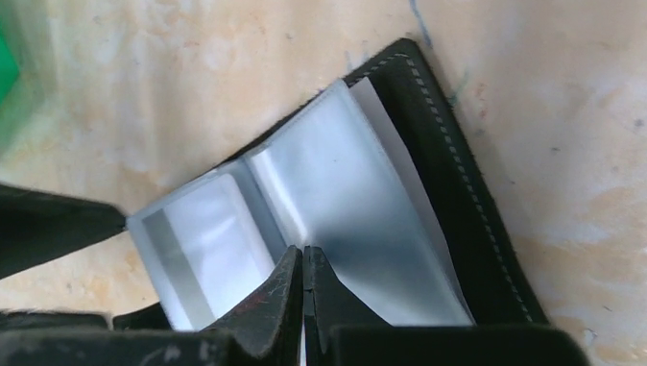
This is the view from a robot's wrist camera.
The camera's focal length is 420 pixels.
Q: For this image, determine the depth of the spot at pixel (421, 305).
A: Approximately 12.8cm.
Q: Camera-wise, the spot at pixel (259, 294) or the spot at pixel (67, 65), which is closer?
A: The spot at pixel (259, 294) is closer.
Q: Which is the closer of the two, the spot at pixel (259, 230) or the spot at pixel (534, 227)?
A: The spot at pixel (534, 227) sits closer.
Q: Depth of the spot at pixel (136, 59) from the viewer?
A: Around 18.1cm.
